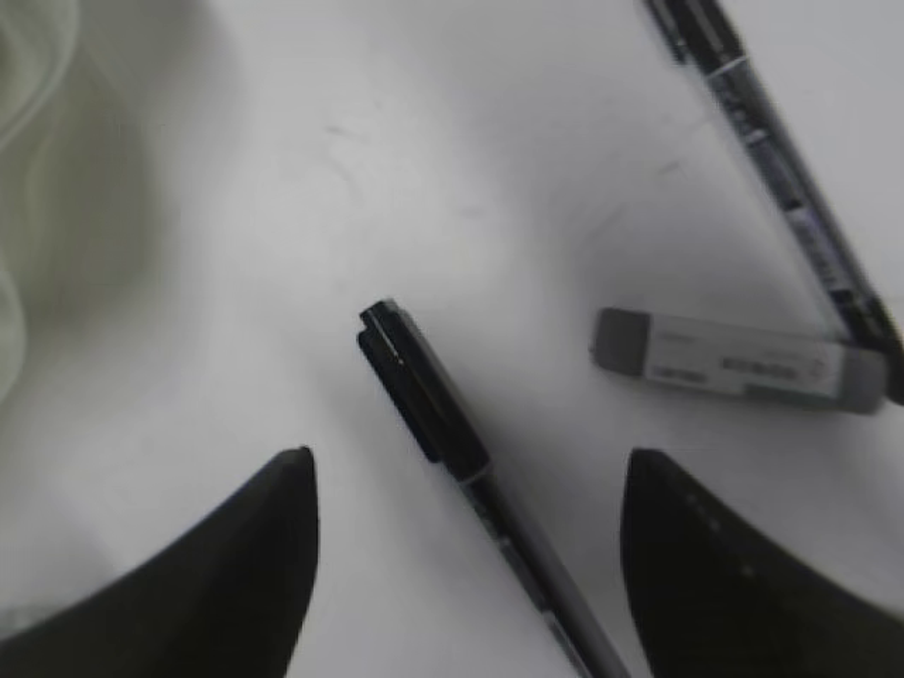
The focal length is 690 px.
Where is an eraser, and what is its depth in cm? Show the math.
Pixel: (660, 349)
Edge pixels: (735, 396), (746, 329)
Size in pixels = √((746 - 735)² + (396 - 329)²) = 68 px
True size ≈ 1.6 cm
Distance from the camera = focal length × true size / size in pixels = 690 × 1.6 / 68 = 16.2 cm
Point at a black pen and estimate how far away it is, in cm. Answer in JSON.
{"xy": [406, 366], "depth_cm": 17.0}
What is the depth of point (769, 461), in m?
0.17
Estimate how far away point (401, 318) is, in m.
0.18
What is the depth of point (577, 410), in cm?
17.6
